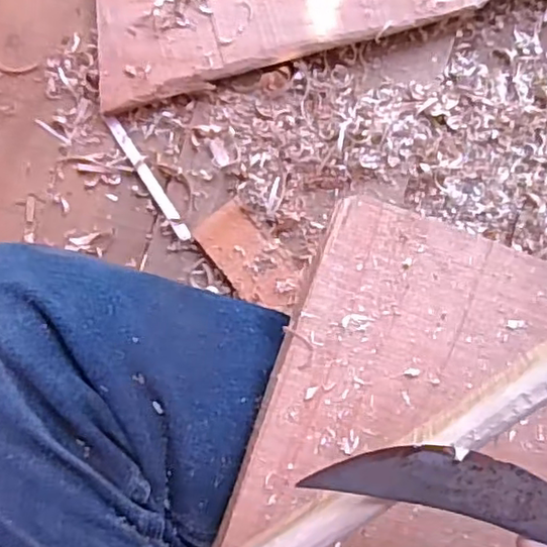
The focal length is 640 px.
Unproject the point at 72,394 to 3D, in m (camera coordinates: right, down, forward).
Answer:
(-0.081, 0.049, 0.269)

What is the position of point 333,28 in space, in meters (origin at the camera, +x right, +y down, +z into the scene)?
(0.045, -0.182, 0.474)

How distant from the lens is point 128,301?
1.006 feet

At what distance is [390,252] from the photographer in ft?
1.09

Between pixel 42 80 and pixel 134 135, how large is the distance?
3.09 inches

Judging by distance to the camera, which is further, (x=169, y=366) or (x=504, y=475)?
(x=169, y=366)

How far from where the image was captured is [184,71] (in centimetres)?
48.3

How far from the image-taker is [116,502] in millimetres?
284

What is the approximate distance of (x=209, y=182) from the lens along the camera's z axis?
0.50 m

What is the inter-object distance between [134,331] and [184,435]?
0.05 meters

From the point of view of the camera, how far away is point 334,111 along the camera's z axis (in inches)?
19.77

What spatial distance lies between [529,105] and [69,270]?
385 mm

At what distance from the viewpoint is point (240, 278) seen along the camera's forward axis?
19.30 inches

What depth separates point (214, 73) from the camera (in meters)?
0.48

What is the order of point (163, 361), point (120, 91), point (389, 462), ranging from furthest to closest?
point (120, 91), point (163, 361), point (389, 462)

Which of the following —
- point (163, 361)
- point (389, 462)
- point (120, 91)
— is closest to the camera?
point (389, 462)

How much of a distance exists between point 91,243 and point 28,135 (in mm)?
94

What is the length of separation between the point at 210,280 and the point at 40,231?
0.13 m

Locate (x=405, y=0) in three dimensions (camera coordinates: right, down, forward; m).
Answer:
(0.098, -0.203, 0.470)

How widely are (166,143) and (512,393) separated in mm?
361

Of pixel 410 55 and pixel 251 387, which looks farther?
pixel 410 55

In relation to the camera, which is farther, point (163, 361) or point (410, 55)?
point (410, 55)

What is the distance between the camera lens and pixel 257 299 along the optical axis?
1.614ft
